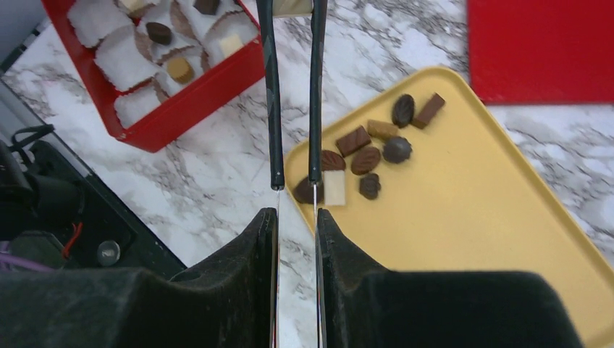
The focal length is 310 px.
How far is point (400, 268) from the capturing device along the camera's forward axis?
31.8cm

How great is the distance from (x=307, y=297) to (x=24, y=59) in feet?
1.69

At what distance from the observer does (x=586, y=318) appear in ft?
0.94

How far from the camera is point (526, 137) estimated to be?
32.3cm

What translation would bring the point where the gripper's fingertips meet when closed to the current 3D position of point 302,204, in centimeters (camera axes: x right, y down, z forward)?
(-0.2, 1.2, 19.3)

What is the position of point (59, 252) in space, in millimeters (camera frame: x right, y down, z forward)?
(-308, 95, 383)

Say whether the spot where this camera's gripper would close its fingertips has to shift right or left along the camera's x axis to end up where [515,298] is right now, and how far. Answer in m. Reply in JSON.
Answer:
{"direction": "right", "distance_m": 0.026}

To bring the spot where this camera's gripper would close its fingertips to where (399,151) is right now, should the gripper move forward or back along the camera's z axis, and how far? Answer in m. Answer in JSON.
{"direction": "forward", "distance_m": 0.167}

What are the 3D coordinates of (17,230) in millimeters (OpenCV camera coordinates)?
(-293, 55, 313)

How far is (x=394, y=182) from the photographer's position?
334 millimetres

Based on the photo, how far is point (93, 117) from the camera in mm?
411

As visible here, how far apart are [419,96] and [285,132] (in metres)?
0.15

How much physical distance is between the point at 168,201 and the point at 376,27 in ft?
1.05

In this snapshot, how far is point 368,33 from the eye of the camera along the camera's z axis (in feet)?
1.22

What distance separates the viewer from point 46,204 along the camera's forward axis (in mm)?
335

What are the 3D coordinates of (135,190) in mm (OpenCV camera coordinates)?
(-213, 18, 383)

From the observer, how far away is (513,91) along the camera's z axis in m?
0.33

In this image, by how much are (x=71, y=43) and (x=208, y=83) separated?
0.20 m

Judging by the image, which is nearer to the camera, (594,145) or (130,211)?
(594,145)

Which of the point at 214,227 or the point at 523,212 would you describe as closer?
the point at 523,212

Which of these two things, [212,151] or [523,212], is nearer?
[523,212]

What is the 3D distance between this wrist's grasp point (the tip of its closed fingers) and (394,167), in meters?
0.21

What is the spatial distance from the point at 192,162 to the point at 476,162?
0.32 meters

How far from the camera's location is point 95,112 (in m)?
0.41

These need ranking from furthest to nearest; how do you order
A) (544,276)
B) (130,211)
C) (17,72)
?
1. (17,72)
2. (130,211)
3. (544,276)

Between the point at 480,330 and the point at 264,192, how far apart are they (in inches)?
13.16

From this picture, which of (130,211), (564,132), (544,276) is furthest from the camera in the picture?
(130,211)
